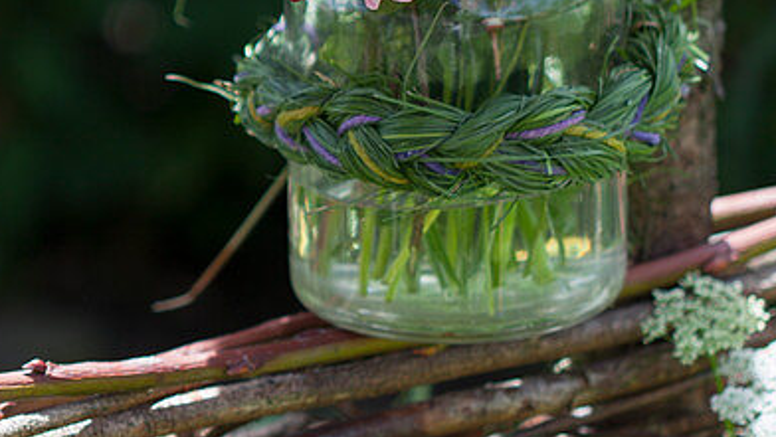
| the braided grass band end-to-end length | 5 inches |
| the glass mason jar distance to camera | 33 inches |
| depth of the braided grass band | 32 inches |
